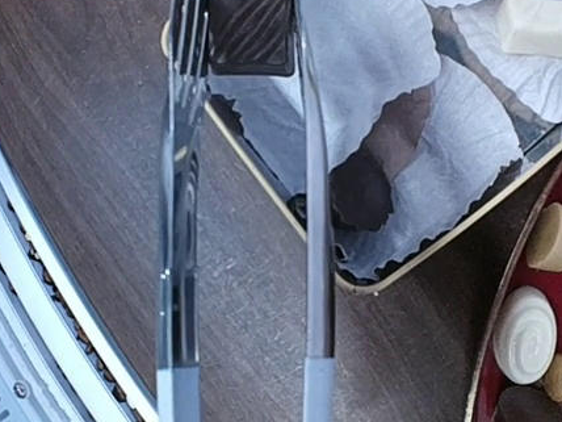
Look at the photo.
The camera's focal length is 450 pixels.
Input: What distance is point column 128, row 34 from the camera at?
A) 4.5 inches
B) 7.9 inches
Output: B
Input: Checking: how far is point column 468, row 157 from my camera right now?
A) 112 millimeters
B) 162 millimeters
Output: B
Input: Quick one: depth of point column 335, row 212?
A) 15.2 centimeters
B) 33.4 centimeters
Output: A
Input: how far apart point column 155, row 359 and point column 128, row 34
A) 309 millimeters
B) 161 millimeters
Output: B
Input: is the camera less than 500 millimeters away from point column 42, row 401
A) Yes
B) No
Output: A
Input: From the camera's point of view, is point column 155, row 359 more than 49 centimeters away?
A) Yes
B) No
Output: B
